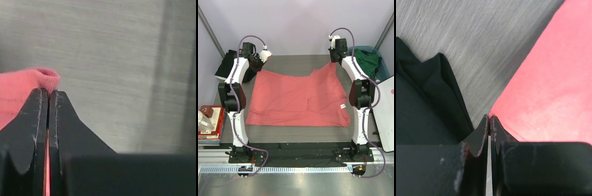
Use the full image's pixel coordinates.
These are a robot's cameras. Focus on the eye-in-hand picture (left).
### Is the point at (119,95) more remote from the camera than the point at (33,107)? Write 1 for yes and 0 for no.
1

### Now find how far the point at (33,107) is from the point at (119,95). Give it in cm.
Looks like 17.0 cm.

### Checking: how far is the point at (184,65) from my camera right now in cm?
That's 29.7 cm.

### From this vantage point, how far off is the point at (127,21) in cm?
28.0 cm or so.

### Can you tell how far the point at (155,61) is from the camera in cm?
The depth is 29.0 cm.

